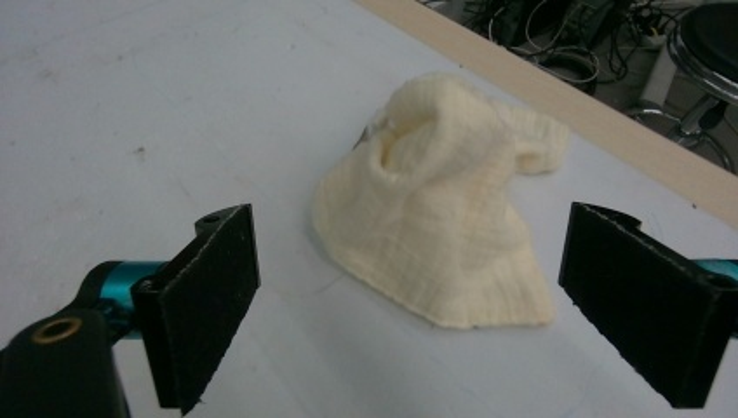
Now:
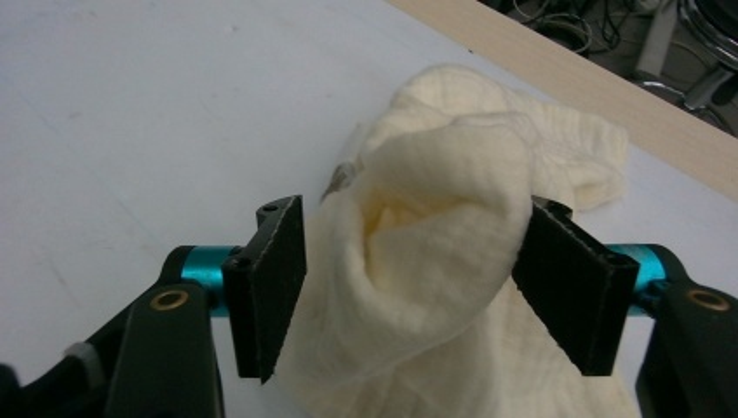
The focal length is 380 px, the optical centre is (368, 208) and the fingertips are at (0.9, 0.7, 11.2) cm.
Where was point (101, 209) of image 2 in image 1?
[208, 155]
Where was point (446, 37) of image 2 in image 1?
[444, 56]
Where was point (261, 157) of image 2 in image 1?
[312, 128]
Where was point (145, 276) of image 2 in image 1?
[237, 194]
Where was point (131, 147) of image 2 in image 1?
[225, 119]
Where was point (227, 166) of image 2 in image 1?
[289, 133]
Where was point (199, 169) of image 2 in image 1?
[270, 134]
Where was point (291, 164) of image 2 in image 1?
[332, 132]
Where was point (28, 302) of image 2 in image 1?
[168, 204]
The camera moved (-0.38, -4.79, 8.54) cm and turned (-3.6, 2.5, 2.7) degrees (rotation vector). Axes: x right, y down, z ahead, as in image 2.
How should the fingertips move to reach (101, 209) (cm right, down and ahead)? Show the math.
Same point in image 1: (208, 155)
Lens distortion: small
Without the rotation = (208, 155) rotated by (3.6, -2.5, -2.7) degrees = (183, 137)
Parallax in x = 183 - 101 = 82 px
Pixels from centre = 183 - 368 = -185 px
Depth = (focal length * move right - pixels from centre * move ahead) / parallax = (380 * (-0.38) - (-185) * 8.54) / 82 = (-144.4 - (-1579.9)) / 82 = 1435.5 / 82 = 17.5 cm
Right of the camera = (x - centre x) * depth / focal length = (101 - 368) * 17.5 / 380 = -12.3 cm
Down from the camera = (y - centre y) * depth / focal length = (209 - 208) * 17.5 / 380 = 0.0 cm
From the fingertips = (right, down, depth) - fingertips = (-12.3, 0.0, 17.5) - (0.9, 0.7, 11.2) = (-13.2, -0.7, 6.3) cm
If I closed now, would that point be between the fingertips? no
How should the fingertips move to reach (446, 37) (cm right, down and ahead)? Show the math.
Same point in image 1: (444, 56)
Lens distortion: small
Without the rotation = (444, 56) rotated by (3.6, -2.5, -2.7) degrees = (421, 26)
Parallax in x = 421 - 446 = -25 px
Pixels from centre = 421 - 368 = 53 px
Depth = (focal length * move right - pixels from centre * move ahead) / parallax = (380 * (-0.38) - 53 * 8.54) / (-25) = (-144.4 - 452.62) / (-25) = -597.02 / (-25) = 23.9 cm
Right of the camera = (x - centre x) * depth / focal length = (446 - 368) * 23.9 / 380 = 4.9 cm
Down from the camera = (y - centre y) * depth / focal length = (37 - 208) * 23.9 / 380 = -10.8 cm
From the fingertips = (right, down, depth) - fingertips = (4.9, -10.8, 23.9) - (0.9, 0.7, 11.2) = (4.0, -11.5, 12.7) cm
If I closed now, would that point be between the fingertips? no
